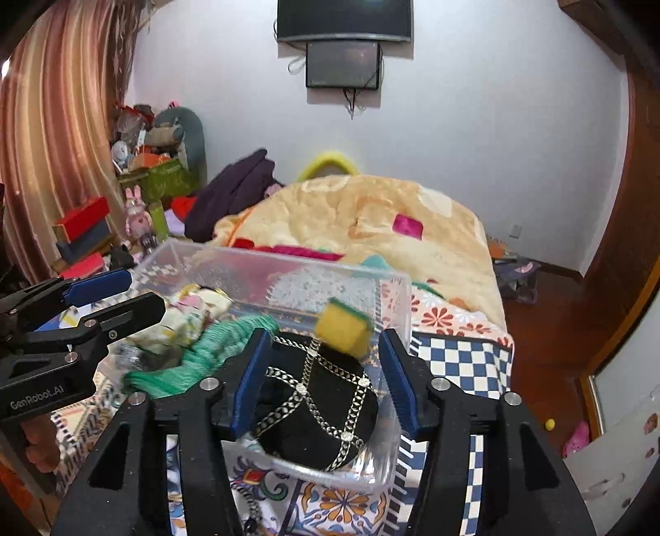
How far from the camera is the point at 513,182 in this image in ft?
3.87

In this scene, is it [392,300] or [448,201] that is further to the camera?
[448,201]

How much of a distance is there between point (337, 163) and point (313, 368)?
142.8 centimetres

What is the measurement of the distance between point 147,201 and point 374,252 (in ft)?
4.80

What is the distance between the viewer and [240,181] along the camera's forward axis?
2.734ft

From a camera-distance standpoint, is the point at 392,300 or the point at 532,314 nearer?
the point at 392,300

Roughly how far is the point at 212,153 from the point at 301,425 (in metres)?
1.84

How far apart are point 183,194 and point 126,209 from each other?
0.69 m

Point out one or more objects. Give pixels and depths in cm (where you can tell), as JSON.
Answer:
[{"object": "clear plastic bin", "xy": [396, 289]}, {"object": "yellow-green sponge", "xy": [342, 330], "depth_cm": 17.2}, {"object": "yellow floral cloth", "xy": [186, 318], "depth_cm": 15.7}, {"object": "cream blanket", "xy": [363, 210], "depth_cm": 69.4}]

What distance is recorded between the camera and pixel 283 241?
65.5cm

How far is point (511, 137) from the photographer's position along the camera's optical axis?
1.02 meters

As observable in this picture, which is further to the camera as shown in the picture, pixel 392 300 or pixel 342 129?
pixel 342 129

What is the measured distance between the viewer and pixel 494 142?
1085 mm

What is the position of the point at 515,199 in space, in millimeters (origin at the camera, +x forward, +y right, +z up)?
(1240, 1234, 474)

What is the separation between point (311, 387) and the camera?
155 mm

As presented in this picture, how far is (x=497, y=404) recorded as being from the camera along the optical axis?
2.43 inches

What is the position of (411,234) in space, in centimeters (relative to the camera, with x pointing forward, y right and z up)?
(63.7, 23.4, 10.2)

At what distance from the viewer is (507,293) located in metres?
1.17
